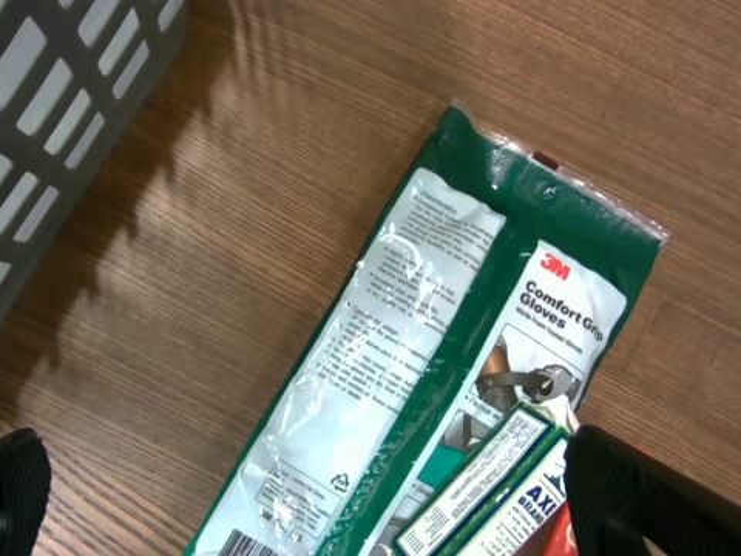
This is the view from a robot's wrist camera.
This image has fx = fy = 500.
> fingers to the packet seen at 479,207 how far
~191mm.
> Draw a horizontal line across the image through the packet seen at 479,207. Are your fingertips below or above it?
Below.
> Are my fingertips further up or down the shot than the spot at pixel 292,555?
Up.
